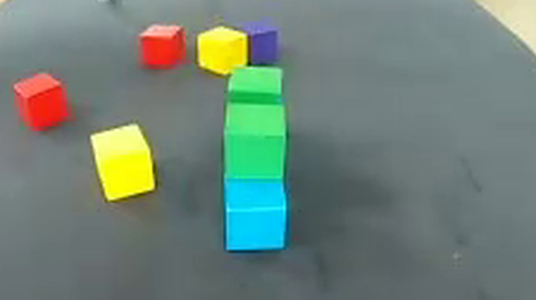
For someone facing the camera, would it be right to tell them the blue cube at pixel column 253, row 201 is on their left compared to the red cube at pixel column 41, row 94?
Yes.
After a pan to centre the red cube at pixel column 41, row 94 that goes twice as far as needed, on which side of centre does the red cube at pixel column 41, row 94 end up, left or right?
Right.
If the photo were rotated 180 degrees, which side of the yellow cube at pixel column 122, row 153 would the blue cube at pixel column 253, row 201 be on, right or left?
Left.
Rejecting the object shown higher in the frame, which of the blue cube at pixel column 253, row 201 or the green cube at pixel column 253, row 127 would be chosen?
The blue cube.
Looking at this photo directly, which side of the picture is the yellow cube at pixel column 122, row 153 on, right or left?
Left.
